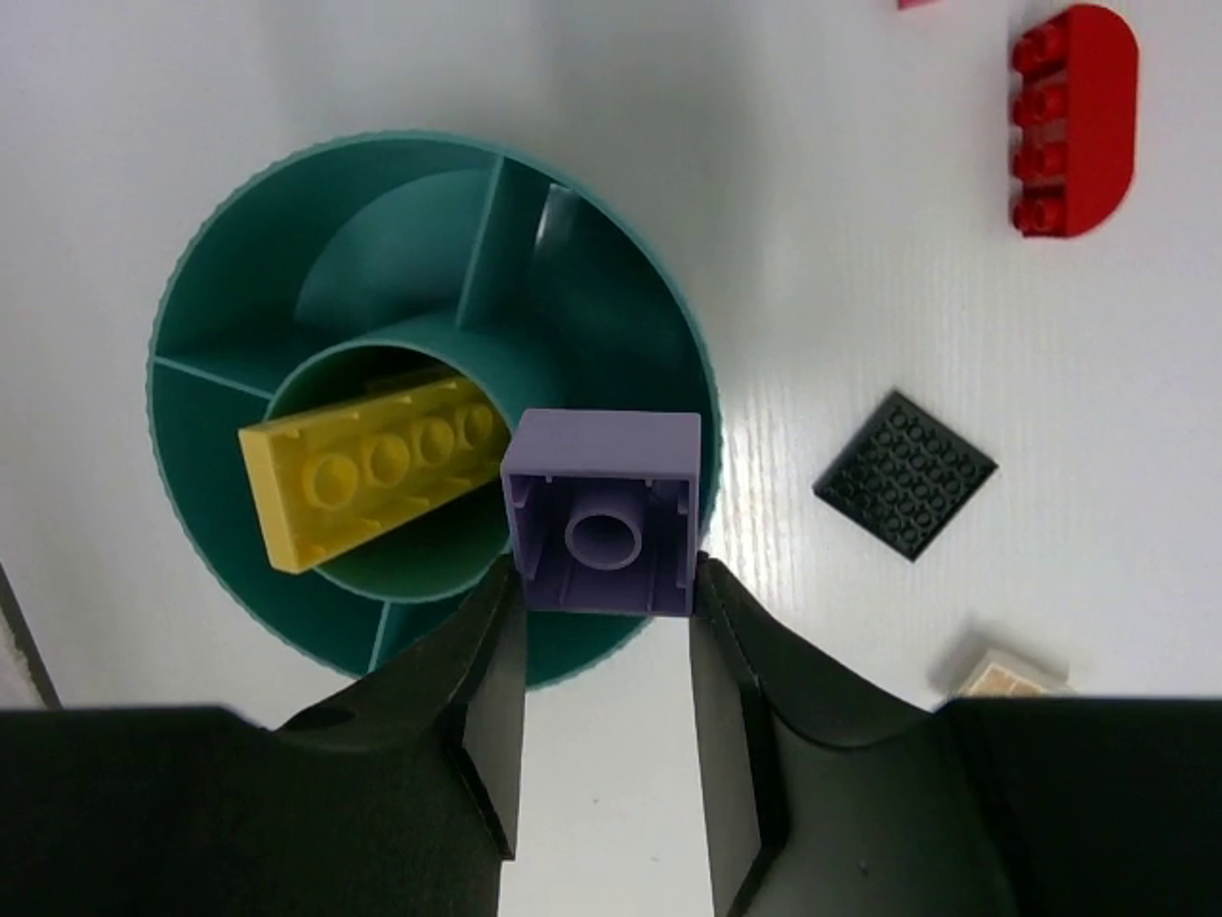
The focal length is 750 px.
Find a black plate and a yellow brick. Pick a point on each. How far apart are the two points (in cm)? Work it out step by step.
Black plate: pixel (905, 472), depth ≈ 27.6 cm
Yellow brick: pixel (373, 470), depth ≈ 17.8 cm
Difference in the image plane ≈ 16.3 cm
Depth difference = 27.6 − 17.8 = 9.8 cm
Total distance = √(difference in the image plane² + depth difference²) = √(16.3² + 9.8²) = 19.0 cm
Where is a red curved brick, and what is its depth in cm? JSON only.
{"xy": [1070, 119], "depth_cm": 21.4}
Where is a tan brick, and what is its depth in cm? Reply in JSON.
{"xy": [1003, 673], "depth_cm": 27.9}
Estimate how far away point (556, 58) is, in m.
0.246
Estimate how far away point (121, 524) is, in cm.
30.9
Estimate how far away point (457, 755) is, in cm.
7.6
